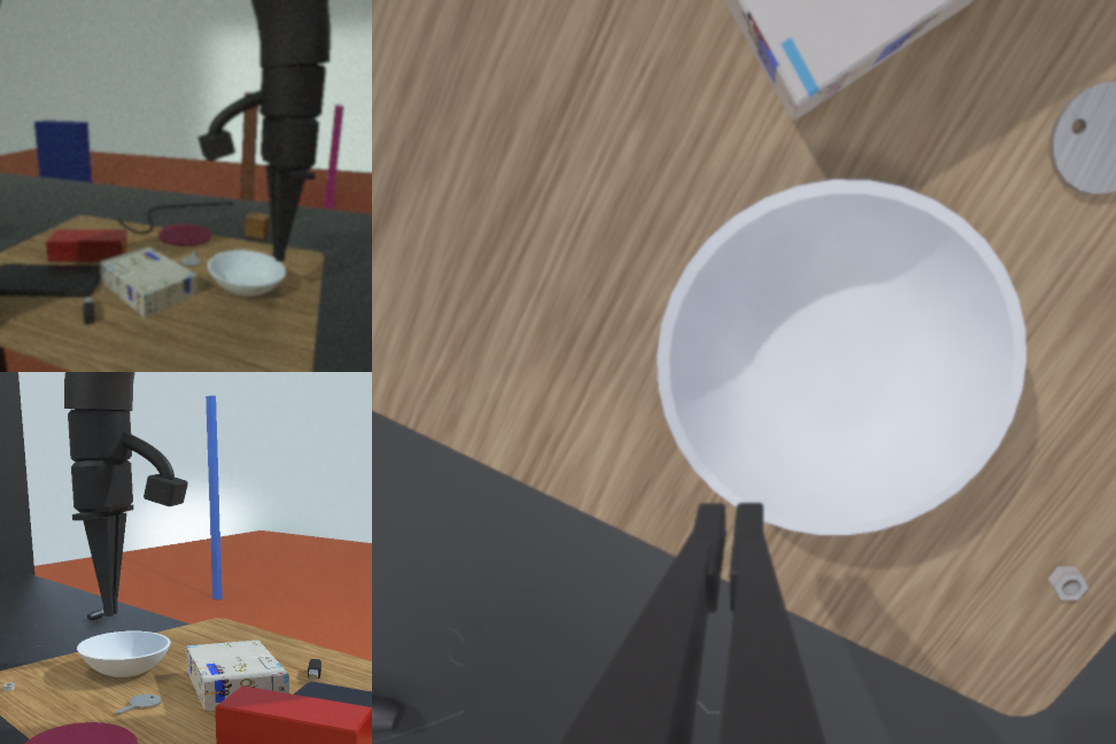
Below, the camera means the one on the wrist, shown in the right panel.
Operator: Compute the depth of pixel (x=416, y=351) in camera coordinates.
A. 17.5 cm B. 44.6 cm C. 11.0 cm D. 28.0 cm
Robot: A
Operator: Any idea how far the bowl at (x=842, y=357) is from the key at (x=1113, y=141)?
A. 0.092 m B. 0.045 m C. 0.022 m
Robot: A
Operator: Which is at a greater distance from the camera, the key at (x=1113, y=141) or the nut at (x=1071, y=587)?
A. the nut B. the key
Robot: A
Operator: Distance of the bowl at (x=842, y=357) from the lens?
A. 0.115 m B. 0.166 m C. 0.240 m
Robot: B
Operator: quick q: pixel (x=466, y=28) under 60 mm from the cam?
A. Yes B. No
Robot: B
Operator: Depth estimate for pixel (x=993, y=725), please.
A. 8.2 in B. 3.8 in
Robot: A
